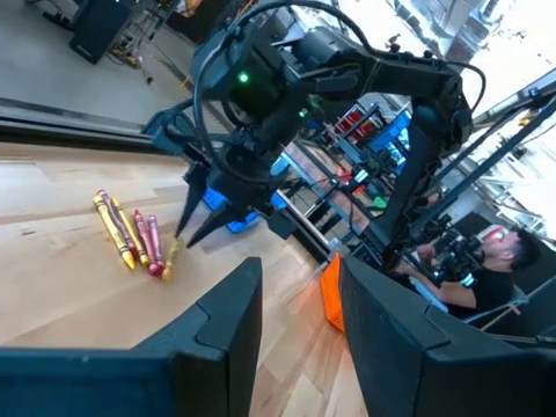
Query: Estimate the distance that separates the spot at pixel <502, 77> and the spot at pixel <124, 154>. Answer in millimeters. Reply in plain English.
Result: The spot at pixel <502, 77> and the spot at pixel <124, 154> sit about 4146 millimeters from each other.
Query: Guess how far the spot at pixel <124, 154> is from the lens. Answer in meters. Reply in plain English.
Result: The camera is separated from the spot at pixel <124, 154> by 0.497 meters.
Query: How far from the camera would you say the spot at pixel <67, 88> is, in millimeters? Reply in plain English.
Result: The depth of the spot at pixel <67, 88> is 2440 millimeters.
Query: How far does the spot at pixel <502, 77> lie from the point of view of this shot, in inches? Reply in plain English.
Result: Looking through the camera, the spot at pixel <502, 77> is about 144.4 inches away.
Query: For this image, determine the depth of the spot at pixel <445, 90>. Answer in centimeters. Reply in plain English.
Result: The spot at pixel <445, 90> appears at a camera distance of 49.1 centimeters.
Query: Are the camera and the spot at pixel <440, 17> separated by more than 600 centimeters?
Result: No.
